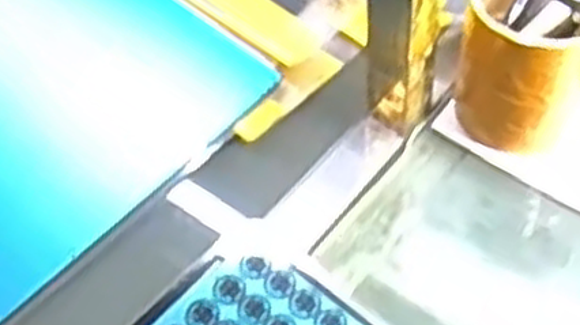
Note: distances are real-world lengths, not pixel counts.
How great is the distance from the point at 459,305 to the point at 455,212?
61 millimetres

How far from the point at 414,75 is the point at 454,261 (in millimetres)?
108

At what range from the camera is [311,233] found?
552mm

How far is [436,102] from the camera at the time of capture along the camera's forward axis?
23.27 inches

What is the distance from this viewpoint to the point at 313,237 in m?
0.550

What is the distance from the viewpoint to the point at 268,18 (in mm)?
655

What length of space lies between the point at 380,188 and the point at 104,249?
0.160m

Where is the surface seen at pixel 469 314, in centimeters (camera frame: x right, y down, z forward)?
(9.8, 8.4, 51.1)

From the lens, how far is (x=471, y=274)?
0.528 metres

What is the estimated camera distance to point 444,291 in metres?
0.522

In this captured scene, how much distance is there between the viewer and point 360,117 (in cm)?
59.0

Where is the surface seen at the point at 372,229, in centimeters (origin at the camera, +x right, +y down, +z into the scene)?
(4.8, 3.9, 55.1)

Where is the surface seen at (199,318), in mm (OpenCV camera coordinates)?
(-47, 84, 516)

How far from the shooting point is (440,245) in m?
0.541

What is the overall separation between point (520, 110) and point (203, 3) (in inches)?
9.46

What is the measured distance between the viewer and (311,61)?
1.982 feet
